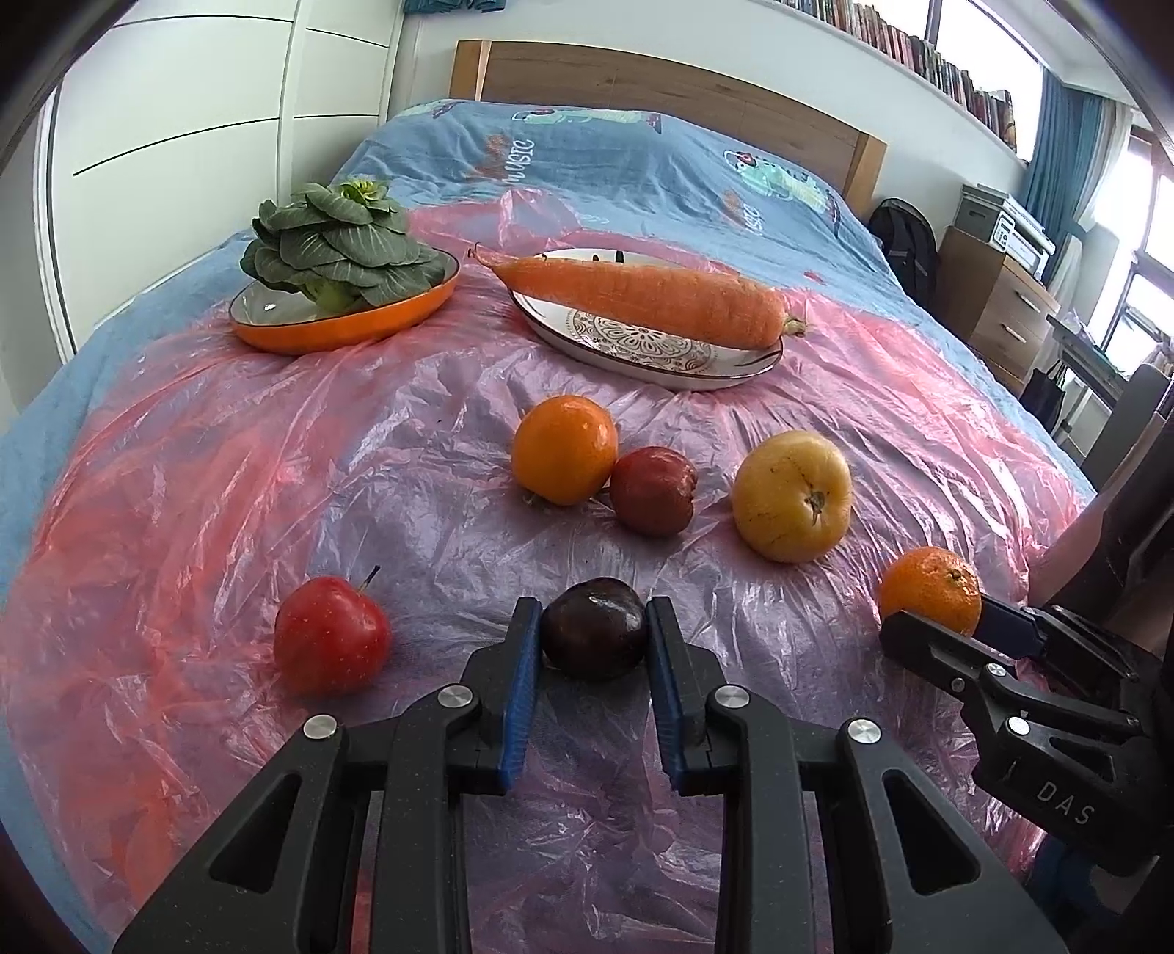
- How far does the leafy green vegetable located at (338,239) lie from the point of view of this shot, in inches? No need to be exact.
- ~8in
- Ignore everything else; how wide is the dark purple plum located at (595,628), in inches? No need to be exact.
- ~1in
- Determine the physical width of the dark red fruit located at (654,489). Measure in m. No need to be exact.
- ~0.03m
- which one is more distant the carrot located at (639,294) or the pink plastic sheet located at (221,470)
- The carrot
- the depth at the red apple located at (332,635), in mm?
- ~93mm
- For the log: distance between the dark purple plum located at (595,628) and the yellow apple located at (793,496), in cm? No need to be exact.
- ~9cm
